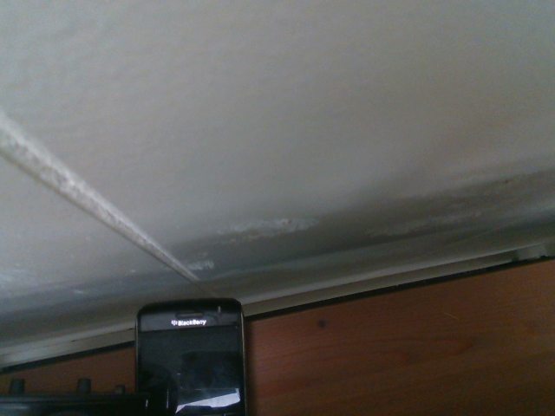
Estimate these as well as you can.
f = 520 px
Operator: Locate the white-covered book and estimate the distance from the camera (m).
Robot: No white-covered book in this image.
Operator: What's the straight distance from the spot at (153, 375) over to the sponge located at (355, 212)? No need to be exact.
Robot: Not in view.
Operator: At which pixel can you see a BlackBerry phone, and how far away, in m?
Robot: (189, 354), 0.28 m
